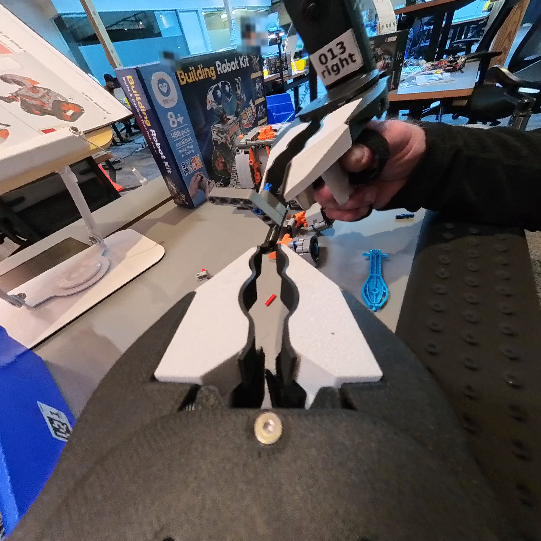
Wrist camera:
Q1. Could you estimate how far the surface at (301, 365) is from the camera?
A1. 2.7 in

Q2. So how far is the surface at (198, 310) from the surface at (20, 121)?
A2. 14.4 in

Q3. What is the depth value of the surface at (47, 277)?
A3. 14.6 in

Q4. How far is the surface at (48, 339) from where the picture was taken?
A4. 11.1 in

